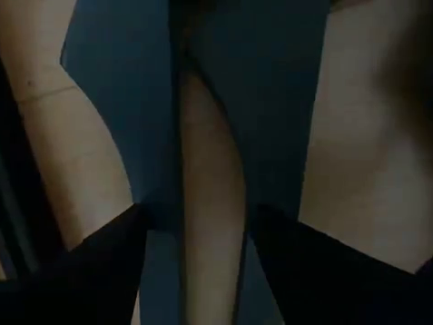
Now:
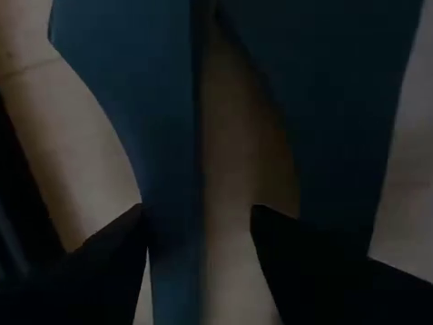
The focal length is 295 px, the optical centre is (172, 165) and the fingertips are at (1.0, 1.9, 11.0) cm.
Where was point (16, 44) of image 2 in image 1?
[35, 76]
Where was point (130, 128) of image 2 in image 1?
[126, 144]
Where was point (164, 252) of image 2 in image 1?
[153, 245]
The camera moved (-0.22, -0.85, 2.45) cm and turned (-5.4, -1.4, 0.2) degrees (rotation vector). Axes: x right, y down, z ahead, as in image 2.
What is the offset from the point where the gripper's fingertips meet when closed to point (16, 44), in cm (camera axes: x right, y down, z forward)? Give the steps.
Match in image 1: (35, 76)
Lens distortion: small
Corrected for the turn = (35, 76) rotated by (5.4, 1.4, -0.2) degrees = (39, 46)
Shift in x = 39 - 16 = 23 px
Pixels from centre = 39 - 172 = -133 px
Depth = (focal length × move right - pixels from centre × move ahead) / shift = (295 × (-0.22) - (-133) × 2.45) / 23 = (-64.9 - (-325.85)) / 23 = 260.95 / 23 = 11.3 cm
Right of the camera = (x - centre x) × depth / focal length = (16 - 172) × 11.3 / 295 = -6.0 cm
Down from the camera = (y - centre y) × depth / focal length = (44 - 165) × 11.3 / 295 = -4.6 cm
Offset = (right, down, depth) - fingertips = (-6.0, -4.6, 11.3) - (1.0, 1.9, 11.0) = (-7.0, -6.5, 0.3) cm
If I closed now, would that point be between the fingertips? no
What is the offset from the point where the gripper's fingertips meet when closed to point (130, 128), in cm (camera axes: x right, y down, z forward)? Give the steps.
Match in image 1: (126, 144)
Lens distortion: small
Corrected for the turn = (126, 144) rotated by (5.4, 1.4, -0.2) degrees = (133, 116)
Shift in y = 116 - 128 = -12 px
Pixels from centre = 116 - 165 = -49 px
Depth = (focal length × move down - pixels from centre × move ahead) / shift = (295 × (-0.85) - (-49) × 2.45) / (-12) = (-250.75 - (-120.05)) / (-12) = -130.7 / (-12) = 10.9 cm
Right of the camera = (x - centre x) × depth / focal length = (130 - 172) × 10.9 / 295 = -1.6 cm
Down from the camera = (y - centre y) × depth / focal length = (128 - 165) × 10.9 / 295 = -1.4 cm
Offset = (right, down, depth) - fingertips = (-1.6, -1.4, 10.9) - (1.0, 1.9, 11.0) = (-2.6, -3.3, -0.1) cm
If I closed now, would that point be between the fingertips? no
